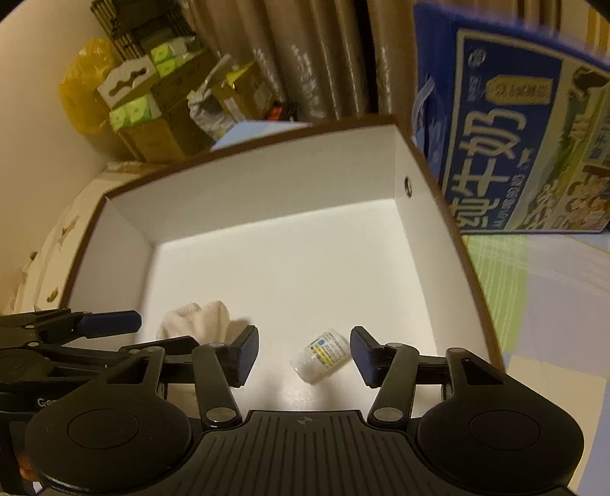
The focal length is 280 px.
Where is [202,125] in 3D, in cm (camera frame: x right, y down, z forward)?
(-36.5, -49.2, 88.6)

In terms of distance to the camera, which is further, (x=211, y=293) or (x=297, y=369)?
(x=211, y=293)

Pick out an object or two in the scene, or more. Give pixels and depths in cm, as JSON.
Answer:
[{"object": "printed label", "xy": [322, 354], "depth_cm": 22.4}, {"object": "yellow bag", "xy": [85, 99], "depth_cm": 84.3}, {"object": "crumpled white cloth", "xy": [202, 318], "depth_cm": 23.1}]

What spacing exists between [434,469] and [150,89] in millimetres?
1074

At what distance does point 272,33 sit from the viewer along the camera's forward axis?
108.4cm

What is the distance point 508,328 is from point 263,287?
0.834 feet

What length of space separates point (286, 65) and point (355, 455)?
163.5 cm

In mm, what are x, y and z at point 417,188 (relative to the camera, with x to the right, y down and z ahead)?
(93, -63, 218)

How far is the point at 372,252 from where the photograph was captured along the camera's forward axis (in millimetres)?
292

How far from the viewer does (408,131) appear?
215 mm

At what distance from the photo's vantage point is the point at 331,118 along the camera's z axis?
144.1 centimetres

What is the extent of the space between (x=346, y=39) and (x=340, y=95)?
0.323 metres

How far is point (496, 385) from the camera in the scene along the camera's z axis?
0.197 feet

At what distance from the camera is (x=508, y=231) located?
0.853 ft

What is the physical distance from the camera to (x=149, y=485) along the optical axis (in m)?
0.033

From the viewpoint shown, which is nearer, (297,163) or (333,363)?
(333,363)

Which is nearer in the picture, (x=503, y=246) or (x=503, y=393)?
(x=503, y=393)

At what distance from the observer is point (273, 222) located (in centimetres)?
34.0
